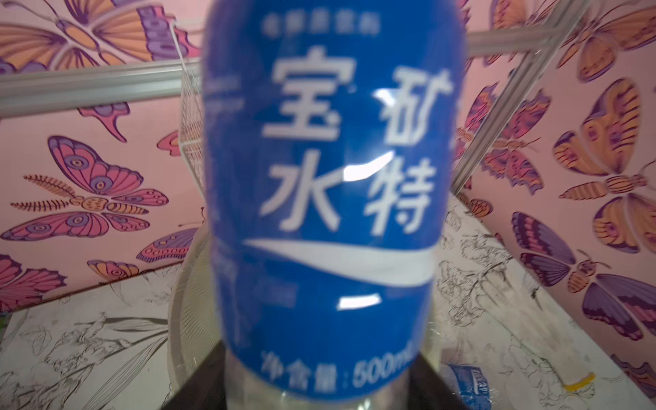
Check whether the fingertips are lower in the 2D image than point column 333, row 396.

No.

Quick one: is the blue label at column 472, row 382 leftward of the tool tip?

No.

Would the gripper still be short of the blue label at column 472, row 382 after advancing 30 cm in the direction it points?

No.

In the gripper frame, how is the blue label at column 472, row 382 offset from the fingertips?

Right by 25.4 cm, down by 32.7 cm, forward by 14.6 cm.

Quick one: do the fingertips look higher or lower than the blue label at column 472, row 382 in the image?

Higher.

